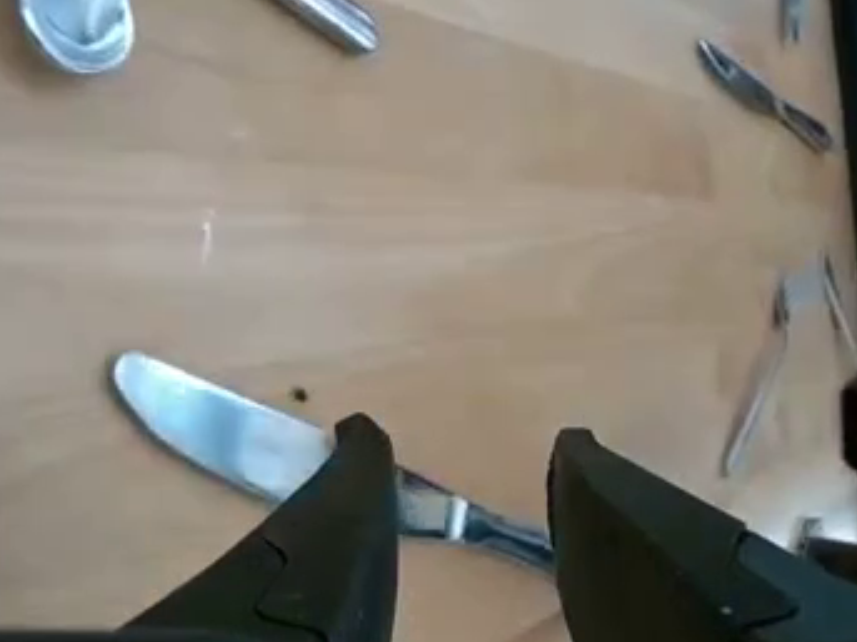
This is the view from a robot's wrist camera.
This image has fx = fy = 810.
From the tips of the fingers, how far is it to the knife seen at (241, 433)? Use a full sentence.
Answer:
From the fingertips, the distance to the knife seen at (241, 433) comes to 8.4 cm.
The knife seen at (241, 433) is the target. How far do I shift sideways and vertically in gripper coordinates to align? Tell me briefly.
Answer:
Go 4.4 cm left and 2.9 cm down.
